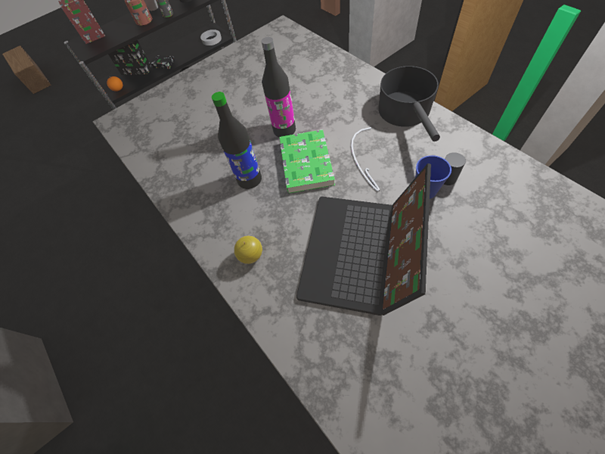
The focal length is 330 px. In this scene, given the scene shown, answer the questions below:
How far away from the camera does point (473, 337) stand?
0.728 m

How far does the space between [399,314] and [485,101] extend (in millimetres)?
2219

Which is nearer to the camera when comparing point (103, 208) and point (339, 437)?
point (339, 437)

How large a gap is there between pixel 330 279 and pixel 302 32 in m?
1.087

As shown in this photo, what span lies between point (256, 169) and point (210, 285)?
1116mm

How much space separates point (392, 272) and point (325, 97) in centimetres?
69.2

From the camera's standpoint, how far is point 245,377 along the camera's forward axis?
162.2 cm

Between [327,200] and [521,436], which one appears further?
[327,200]

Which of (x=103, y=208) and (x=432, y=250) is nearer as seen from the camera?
(x=432, y=250)

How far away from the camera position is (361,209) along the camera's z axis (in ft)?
2.967

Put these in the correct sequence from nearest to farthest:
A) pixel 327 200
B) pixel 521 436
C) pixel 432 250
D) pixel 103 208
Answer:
pixel 521 436 < pixel 432 250 < pixel 327 200 < pixel 103 208

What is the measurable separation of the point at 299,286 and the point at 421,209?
333 mm

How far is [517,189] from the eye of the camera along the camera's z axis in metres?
0.902

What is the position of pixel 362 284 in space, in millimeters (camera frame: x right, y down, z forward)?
(144, 137, 800)

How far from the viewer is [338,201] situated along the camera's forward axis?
926 mm

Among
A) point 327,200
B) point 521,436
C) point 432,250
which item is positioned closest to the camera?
point 521,436

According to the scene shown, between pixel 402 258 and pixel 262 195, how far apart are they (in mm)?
448

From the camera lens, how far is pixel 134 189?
2294 millimetres

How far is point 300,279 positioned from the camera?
824mm

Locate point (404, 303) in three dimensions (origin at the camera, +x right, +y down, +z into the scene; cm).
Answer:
(20.2, 15.1, 66.2)

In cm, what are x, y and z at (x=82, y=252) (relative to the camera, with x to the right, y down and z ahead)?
(-136.7, 15.8, 207.9)

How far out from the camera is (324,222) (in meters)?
0.898

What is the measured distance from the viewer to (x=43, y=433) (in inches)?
58.76
